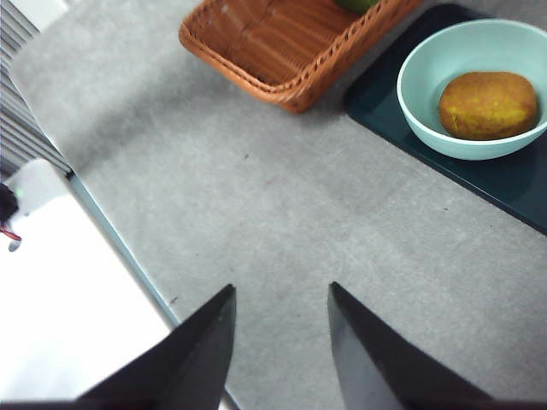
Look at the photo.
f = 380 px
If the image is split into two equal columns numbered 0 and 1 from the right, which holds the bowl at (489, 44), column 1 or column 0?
Column 0.
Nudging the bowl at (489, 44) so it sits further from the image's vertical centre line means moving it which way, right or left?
Right.
